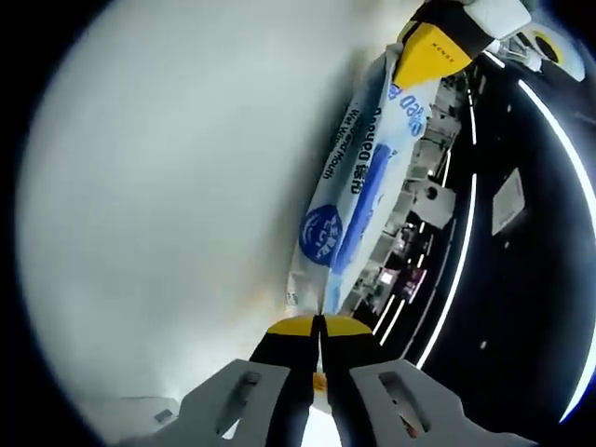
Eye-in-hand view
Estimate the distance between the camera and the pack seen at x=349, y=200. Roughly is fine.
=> The pack seen at x=349, y=200 appears at a camera distance of 10 centimetres.
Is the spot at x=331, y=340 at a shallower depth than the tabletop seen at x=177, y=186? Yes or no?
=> no
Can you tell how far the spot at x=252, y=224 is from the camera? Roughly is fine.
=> From where the picture was taken, the spot at x=252, y=224 is about 9 centimetres away.
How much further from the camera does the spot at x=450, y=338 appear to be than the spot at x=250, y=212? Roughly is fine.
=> From the camera, the spot at x=450, y=338 is more distant than the spot at x=250, y=212 by 255 centimetres.
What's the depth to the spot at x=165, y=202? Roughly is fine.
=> The spot at x=165, y=202 lies at roughly 5 centimetres from the camera.
